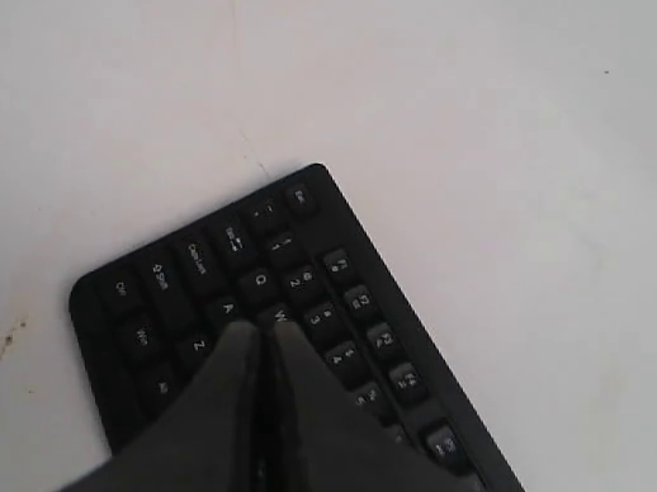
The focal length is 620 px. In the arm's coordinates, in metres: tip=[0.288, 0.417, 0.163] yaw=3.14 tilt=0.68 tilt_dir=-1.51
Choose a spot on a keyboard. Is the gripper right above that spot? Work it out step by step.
Keyboard: at (286, 254)
Going straight down, the gripper lands at: (266, 422)
Gap right in the picture ≈ 0.009 m
Gap up in the picture ≈ 0.072 m
Picture right, in the arm's axes = (cos(yaw), sin(yaw)) = (cos(3.14), sin(3.14)) = (-1.000, 0.002)
Picture up, in the arm's axes = (-sin(yaw), cos(yaw)) = (-0.002, -1.000)
Move = gap right × picture right + gap up × picture up = 0.009 × (-1.000, 0.002) + 0.072 × (-0.002, -1.000) = (-0.009, -0.072) m
Goal = tip + move = (0.288, 0.417) + (-0.009, -0.072) = (0.279, 0.345) m
Distance to move = √((-0.009)² + (-0.072)²) = 0.073 m
Lined up (within 0.02 m)? 0.073 ≥ 0.02, so no
